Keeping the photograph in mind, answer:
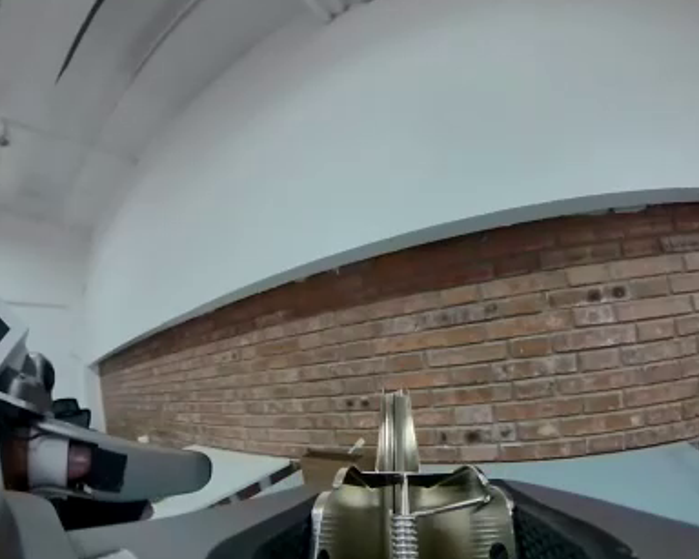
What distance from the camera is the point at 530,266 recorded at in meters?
0.645

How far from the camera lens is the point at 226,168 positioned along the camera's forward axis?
1.300 metres

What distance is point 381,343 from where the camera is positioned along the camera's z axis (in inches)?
32.97

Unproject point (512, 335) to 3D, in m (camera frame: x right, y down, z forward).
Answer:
(0.428, 0.137, 0.629)

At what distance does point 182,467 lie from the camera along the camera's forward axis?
0.131 m

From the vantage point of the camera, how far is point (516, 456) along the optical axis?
1.762 ft

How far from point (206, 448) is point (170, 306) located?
74.6 cm

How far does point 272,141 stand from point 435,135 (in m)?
0.701

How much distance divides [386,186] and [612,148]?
1.971 feet

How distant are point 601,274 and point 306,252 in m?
0.854

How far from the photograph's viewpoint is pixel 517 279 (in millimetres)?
656

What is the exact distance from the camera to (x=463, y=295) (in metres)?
0.730

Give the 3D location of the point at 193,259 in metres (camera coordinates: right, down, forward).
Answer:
(-0.730, -0.115, 1.297)

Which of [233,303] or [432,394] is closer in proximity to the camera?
[432,394]

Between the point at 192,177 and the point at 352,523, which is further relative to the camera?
the point at 192,177

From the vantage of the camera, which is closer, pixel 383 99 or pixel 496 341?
pixel 496 341

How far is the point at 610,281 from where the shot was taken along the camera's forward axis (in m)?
0.517

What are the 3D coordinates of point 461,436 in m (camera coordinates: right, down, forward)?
(0.302, 0.435, 0.635)

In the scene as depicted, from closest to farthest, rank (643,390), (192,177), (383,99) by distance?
(643,390), (383,99), (192,177)

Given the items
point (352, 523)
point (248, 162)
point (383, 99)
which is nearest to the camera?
point (352, 523)

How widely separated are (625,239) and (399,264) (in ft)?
2.179

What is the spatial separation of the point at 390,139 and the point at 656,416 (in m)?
1.087

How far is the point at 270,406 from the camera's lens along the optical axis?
41.38 inches
